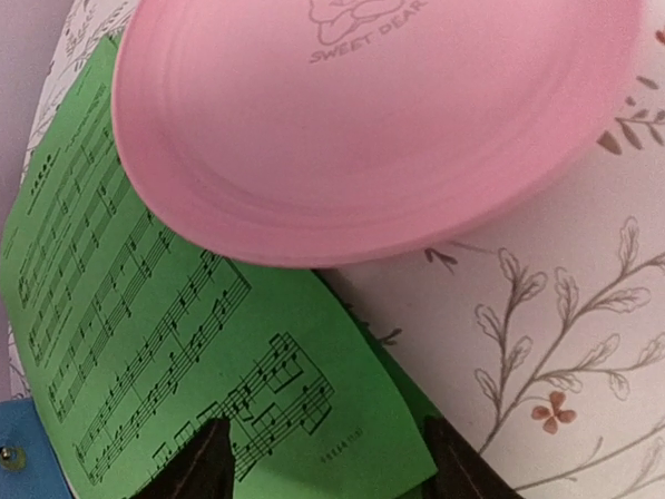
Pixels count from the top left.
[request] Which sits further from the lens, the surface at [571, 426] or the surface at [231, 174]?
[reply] It would be the surface at [231, 174].
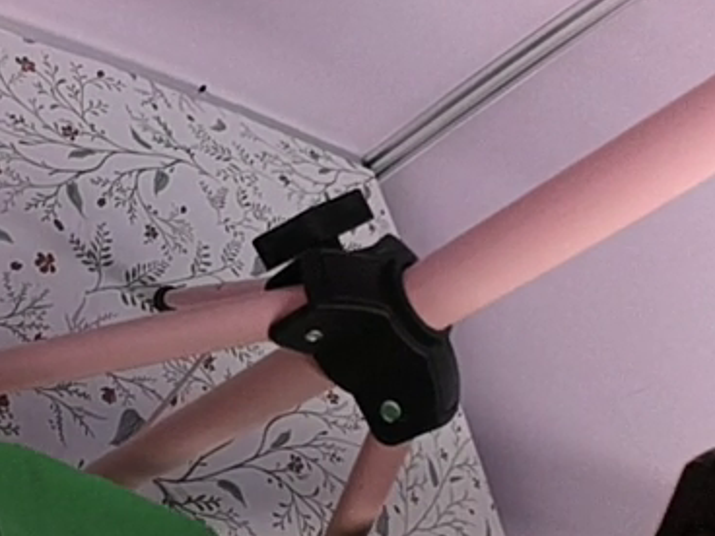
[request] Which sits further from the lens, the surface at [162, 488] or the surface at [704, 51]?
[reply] It would be the surface at [704, 51].
